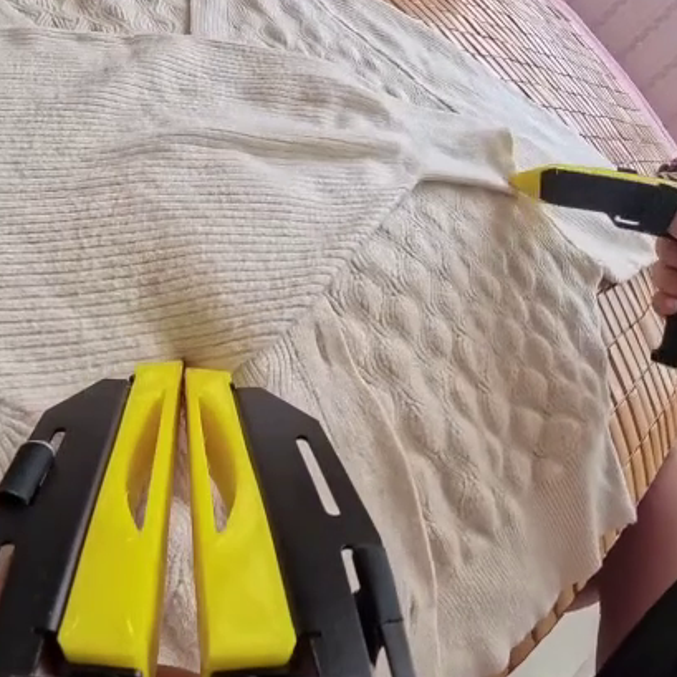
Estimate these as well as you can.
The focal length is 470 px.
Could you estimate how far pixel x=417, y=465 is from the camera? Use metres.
~0.208 m

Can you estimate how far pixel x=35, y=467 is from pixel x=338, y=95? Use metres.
~0.300 m

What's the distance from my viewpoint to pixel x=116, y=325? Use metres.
~0.158 m

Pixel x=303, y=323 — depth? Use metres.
~0.202 m

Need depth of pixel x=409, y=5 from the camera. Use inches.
~17.9 in

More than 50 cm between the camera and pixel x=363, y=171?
no

